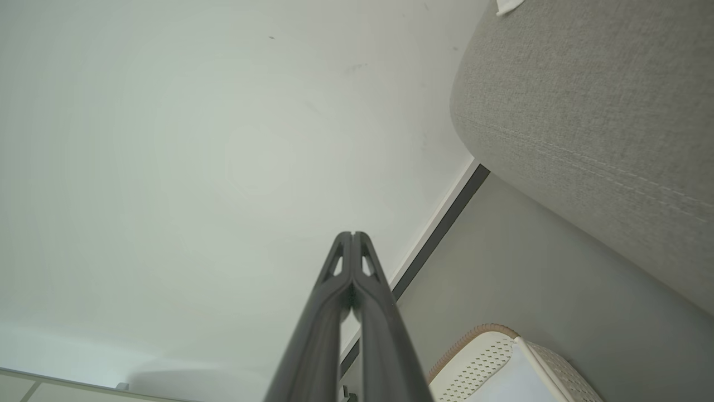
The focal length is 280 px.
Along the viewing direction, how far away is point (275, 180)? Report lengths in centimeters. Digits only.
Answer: 65.1
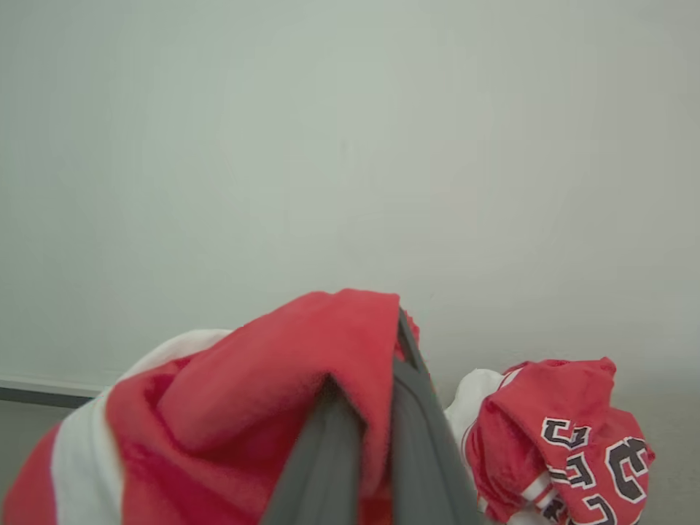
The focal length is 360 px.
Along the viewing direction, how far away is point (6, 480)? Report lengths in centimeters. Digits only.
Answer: 62.9
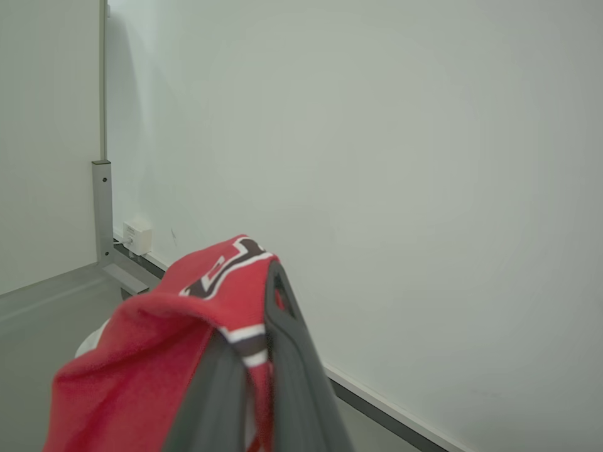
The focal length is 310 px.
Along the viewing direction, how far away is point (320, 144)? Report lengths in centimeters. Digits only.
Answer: 62.2
